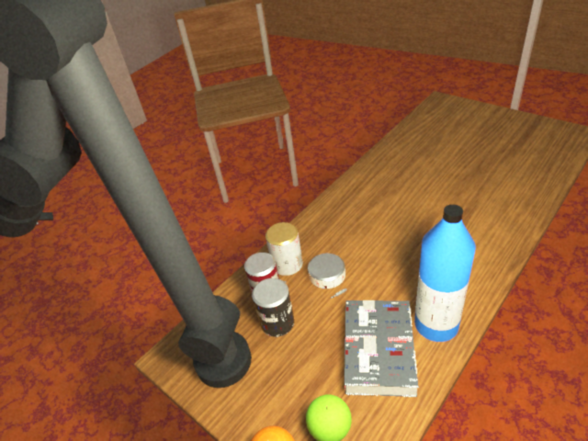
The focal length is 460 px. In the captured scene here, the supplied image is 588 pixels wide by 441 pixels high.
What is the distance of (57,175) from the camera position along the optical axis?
62.6 centimetres

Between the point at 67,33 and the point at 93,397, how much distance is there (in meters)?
1.57

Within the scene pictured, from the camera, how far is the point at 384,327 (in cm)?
92.2

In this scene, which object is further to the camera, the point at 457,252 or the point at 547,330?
the point at 547,330

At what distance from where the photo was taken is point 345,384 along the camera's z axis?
2.767 feet

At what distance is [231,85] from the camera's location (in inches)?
95.04

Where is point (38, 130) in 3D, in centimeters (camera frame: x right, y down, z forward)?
(-31.0, -11.0, 56.2)

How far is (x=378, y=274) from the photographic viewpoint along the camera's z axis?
3.509ft

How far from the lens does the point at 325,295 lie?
1.04 m

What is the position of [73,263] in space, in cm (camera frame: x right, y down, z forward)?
(-106.6, 20.6, 224.0)

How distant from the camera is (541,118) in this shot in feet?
4.76

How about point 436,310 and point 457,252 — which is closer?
point 457,252

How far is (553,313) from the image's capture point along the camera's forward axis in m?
1.73

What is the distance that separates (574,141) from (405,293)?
2.495ft

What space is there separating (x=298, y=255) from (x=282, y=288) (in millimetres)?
156

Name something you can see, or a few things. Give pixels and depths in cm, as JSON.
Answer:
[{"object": "can", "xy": [273, 307], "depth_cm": 90.5}, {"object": "bottle", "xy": [444, 277], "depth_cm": 79.4}, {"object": "book", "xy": [379, 349], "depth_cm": 88.7}]

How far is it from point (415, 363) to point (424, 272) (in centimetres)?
17.6

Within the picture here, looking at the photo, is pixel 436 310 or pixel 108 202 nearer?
pixel 436 310
